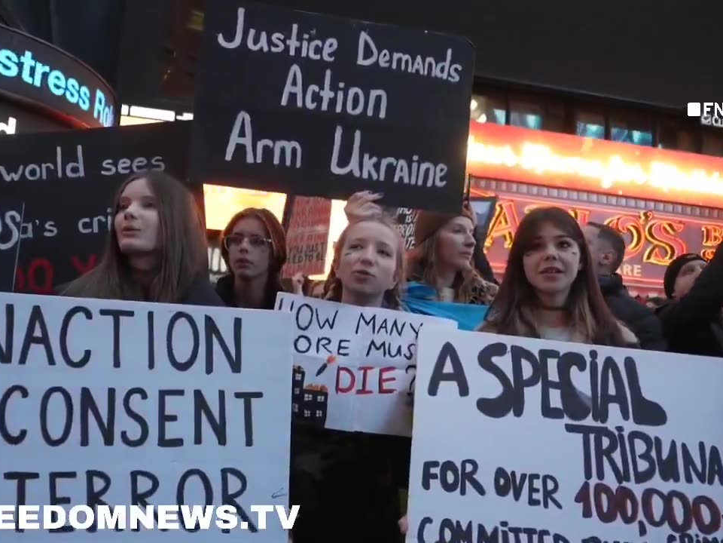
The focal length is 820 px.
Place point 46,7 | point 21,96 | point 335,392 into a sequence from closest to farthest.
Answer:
1. point 335,392
2. point 21,96
3. point 46,7

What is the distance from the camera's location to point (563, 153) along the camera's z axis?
911 cm

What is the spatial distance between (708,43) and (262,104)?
10.1m

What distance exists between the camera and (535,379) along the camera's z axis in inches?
79.3

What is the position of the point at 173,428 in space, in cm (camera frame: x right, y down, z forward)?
(-42, 35, 184)

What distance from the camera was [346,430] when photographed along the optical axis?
2225 millimetres

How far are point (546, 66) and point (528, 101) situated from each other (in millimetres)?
488

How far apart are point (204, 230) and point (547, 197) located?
6820mm

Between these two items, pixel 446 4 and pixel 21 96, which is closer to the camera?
pixel 21 96

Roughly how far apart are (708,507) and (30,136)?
2.67m

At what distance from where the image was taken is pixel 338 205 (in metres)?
4.98

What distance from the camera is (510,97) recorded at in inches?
401

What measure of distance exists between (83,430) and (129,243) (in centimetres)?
71

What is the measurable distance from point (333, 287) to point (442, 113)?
71 cm

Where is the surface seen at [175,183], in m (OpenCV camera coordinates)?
(-0.56, -0.26, 2.46)

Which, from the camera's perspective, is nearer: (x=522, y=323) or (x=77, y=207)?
(x=522, y=323)

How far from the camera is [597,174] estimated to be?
9.17m

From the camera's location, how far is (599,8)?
10.7 m

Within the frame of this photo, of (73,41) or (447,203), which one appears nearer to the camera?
(447,203)

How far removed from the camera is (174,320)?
194 cm

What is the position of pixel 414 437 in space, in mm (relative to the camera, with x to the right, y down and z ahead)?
(124, 386, 1895)

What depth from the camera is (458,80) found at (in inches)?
111

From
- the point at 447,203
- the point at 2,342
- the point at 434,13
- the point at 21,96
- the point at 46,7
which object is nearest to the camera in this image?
the point at 2,342
